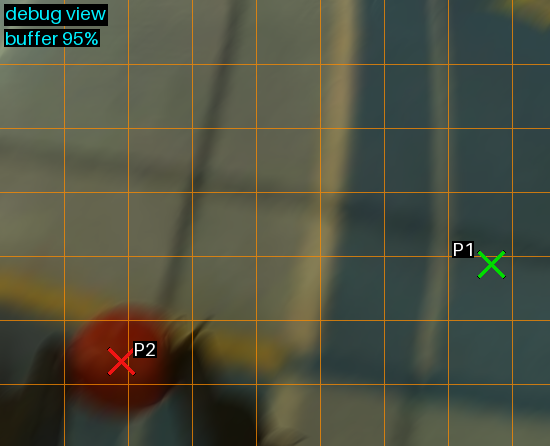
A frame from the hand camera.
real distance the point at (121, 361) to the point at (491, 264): 11.4 cm
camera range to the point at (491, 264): 14.9 cm
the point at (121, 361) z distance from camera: 10.2 cm
